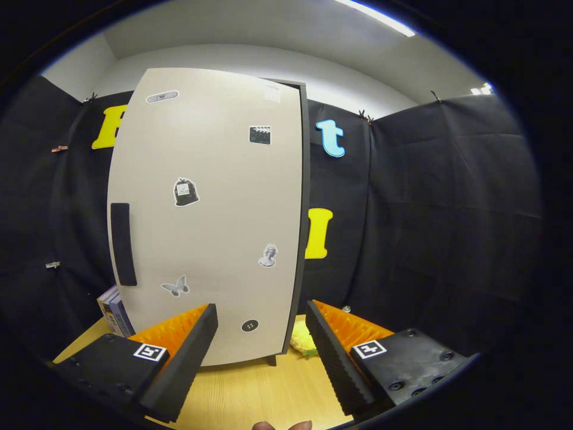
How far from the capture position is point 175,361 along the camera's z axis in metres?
0.058

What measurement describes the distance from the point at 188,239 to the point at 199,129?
0.643ft

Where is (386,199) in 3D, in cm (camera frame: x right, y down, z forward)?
(56.2, -10.5, 99.5)

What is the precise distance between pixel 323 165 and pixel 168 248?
2.961 ft

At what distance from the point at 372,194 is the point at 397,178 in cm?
19.6

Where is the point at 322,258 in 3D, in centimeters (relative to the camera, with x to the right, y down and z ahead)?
(19.9, 26.7, 101.9)

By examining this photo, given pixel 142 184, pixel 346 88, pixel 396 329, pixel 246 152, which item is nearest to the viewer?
pixel 142 184

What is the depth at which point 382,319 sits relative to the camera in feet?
2.868

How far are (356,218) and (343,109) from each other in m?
0.766

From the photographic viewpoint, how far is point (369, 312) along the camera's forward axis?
970 mm

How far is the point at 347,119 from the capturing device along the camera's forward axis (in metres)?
1.026

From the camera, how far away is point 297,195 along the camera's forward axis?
35.7cm

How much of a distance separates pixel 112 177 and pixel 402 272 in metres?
1.151

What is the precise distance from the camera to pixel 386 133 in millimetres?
959

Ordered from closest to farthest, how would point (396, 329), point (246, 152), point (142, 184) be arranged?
point (142, 184) < point (246, 152) < point (396, 329)

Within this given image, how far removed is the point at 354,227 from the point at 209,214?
92.8cm

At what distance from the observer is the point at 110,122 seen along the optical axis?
0.592 m

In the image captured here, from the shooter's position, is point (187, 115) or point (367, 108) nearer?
point (187, 115)

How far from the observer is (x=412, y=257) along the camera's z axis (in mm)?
814

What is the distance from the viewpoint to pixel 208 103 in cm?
25.6

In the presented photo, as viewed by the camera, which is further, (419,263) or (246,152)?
(419,263)

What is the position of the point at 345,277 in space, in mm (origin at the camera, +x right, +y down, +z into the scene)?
(360, 413, 1066)

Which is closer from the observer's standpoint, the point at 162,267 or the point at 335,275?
the point at 162,267
